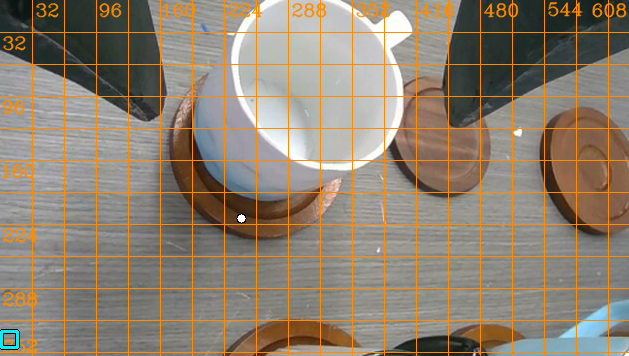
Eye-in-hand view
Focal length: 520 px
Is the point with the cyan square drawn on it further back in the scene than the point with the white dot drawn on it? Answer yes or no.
No.
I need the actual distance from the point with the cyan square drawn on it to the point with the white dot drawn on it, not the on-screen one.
130 mm.
